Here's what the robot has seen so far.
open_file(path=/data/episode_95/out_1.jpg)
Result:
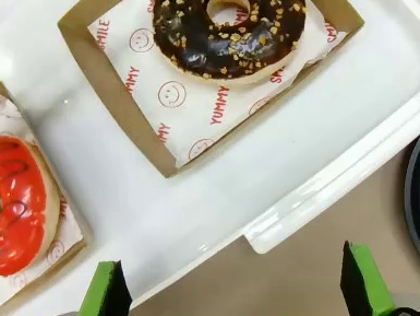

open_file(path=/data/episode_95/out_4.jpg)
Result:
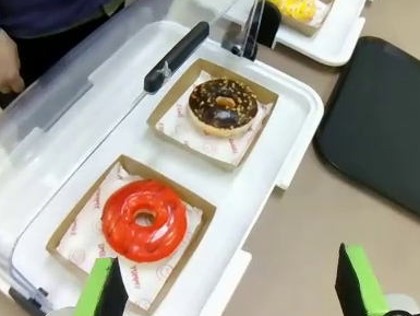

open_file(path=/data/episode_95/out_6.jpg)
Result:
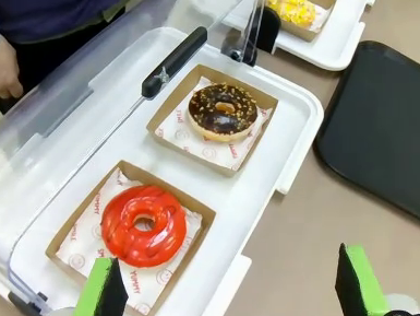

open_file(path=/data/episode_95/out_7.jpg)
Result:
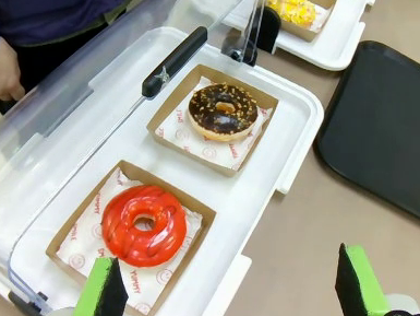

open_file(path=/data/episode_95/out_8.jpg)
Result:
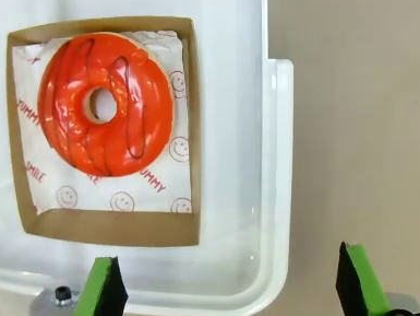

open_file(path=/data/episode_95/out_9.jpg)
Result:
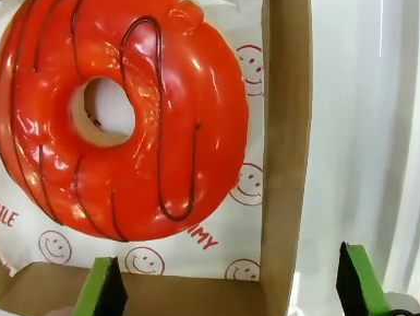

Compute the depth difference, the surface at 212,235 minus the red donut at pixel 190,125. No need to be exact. About 5 centimetres.
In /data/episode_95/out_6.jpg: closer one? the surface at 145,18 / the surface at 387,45 The surface at 145,18 is in front.
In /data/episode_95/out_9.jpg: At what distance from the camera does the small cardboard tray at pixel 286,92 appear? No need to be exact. 12 centimetres or so.
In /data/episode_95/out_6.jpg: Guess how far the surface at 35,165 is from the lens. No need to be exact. 47 centimetres or so.
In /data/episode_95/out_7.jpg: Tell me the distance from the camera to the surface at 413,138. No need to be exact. I'd estimate 58 centimetres.
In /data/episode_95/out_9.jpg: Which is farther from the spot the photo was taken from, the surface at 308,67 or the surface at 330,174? That would be the surface at 330,174.
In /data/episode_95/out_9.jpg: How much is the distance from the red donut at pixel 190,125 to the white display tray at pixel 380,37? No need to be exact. It's about 7 centimetres.
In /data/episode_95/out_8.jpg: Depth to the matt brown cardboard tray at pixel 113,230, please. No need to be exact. I'd estimate 27 centimetres.
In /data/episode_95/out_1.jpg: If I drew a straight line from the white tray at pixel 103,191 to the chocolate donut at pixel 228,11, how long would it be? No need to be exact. Looks like 14 centimetres.
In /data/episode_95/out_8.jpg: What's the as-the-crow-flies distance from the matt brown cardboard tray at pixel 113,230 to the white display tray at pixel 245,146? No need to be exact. Somewhere around 11 centimetres.
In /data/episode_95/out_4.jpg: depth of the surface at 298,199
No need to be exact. The surface at 298,199 sits about 49 centimetres away.
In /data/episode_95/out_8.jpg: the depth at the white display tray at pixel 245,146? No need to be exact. Estimated at 26 centimetres.
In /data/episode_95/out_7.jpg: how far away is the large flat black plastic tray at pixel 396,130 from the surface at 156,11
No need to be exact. About 42 centimetres apart.
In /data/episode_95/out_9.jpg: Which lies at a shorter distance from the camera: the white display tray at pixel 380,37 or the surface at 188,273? Looks like the white display tray at pixel 380,37.
